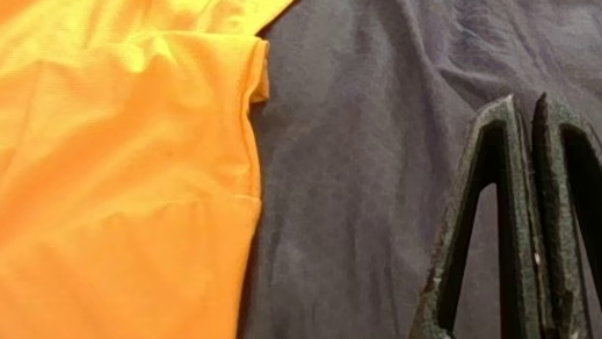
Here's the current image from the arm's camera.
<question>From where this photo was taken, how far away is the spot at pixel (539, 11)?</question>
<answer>That's 42 cm.</answer>
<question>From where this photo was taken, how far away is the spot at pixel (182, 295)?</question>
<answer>That's 34 cm.</answer>
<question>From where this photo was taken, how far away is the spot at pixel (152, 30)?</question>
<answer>That's 44 cm.</answer>
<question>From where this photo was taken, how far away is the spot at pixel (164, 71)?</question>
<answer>That's 39 cm.</answer>
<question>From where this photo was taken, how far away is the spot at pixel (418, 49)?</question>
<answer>That's 40 cm.</answer>
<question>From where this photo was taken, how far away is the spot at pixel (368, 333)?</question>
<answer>That's 31 cm.</answer>
